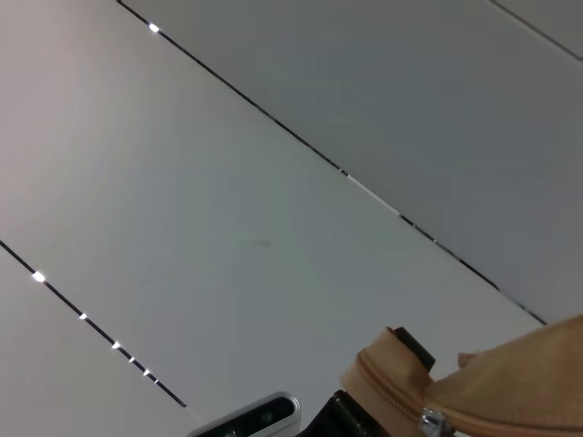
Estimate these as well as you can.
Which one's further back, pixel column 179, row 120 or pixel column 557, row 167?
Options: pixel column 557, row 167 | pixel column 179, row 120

pixel column 179, row 120

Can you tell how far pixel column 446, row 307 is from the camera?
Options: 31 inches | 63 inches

31 inches

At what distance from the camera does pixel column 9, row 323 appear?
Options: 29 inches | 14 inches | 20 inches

29 inches

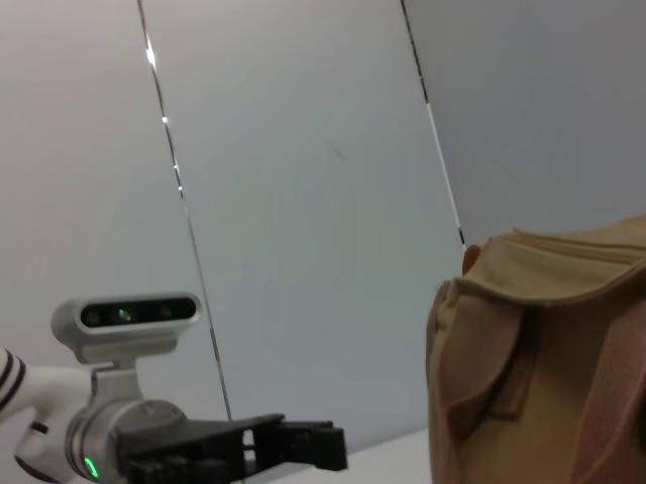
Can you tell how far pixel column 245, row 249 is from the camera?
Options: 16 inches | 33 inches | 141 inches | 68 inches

33 inches

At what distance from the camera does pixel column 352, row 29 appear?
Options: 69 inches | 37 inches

37 inches

